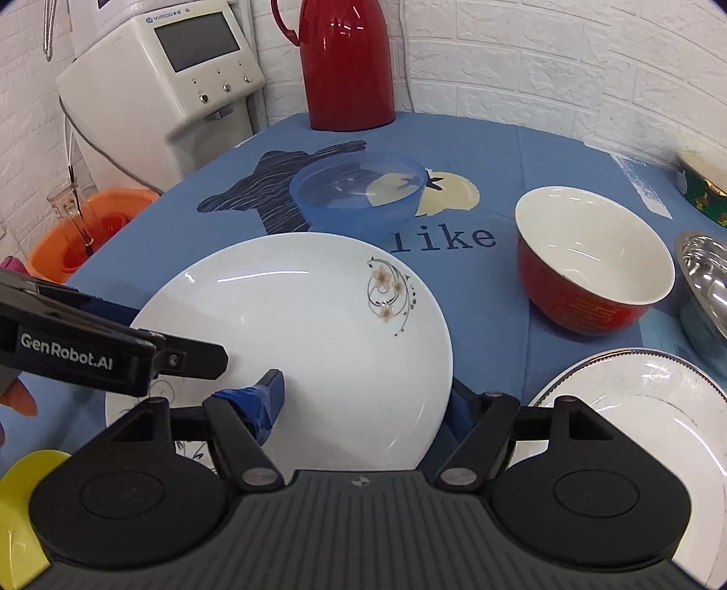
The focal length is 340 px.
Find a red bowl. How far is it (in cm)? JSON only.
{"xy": [594, 267], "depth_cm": 19.3}
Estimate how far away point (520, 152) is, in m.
0.369
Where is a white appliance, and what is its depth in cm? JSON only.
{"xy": [157, 95], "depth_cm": 37.9}
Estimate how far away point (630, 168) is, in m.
0.352
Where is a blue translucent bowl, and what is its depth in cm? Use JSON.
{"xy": [359, 193], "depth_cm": 30.3}
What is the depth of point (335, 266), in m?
0.180
